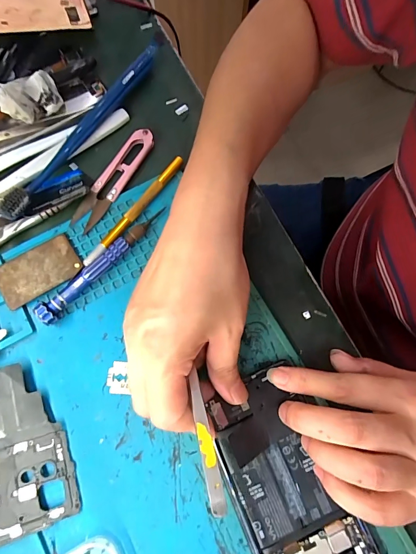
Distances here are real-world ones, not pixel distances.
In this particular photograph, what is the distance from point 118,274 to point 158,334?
10.2 cm

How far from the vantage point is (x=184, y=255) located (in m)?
0.189

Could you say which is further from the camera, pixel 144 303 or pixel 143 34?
pixel 143 34

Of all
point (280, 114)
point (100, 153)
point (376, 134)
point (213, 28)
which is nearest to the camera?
point (280, 114)

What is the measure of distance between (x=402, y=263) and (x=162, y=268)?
0.800ft

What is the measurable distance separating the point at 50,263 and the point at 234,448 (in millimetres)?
190

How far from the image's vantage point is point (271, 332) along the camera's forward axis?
25.5 cm

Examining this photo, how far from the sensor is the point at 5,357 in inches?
9.73

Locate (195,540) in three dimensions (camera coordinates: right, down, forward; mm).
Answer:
(-8, 172, 221)

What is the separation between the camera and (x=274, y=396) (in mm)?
234

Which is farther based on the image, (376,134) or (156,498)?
(376,134)

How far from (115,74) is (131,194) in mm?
126

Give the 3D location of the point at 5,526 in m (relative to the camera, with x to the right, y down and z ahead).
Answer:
(-0.128, 0.158, 0.215)

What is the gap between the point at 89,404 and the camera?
0.792 feet

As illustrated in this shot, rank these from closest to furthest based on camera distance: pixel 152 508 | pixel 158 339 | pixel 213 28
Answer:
pixel 158 339, pixel 152 508, pixel 213 28

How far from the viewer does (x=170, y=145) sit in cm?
29.5

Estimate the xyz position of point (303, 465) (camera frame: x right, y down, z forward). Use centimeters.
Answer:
(6.4, 12.6, 22.7)

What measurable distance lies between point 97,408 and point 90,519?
0.225 ft

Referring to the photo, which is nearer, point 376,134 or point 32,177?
point 32,177

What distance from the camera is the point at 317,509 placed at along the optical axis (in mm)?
221

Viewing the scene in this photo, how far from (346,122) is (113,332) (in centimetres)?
92.4

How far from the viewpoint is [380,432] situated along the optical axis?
0.191m

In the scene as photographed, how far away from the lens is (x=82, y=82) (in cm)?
30.5
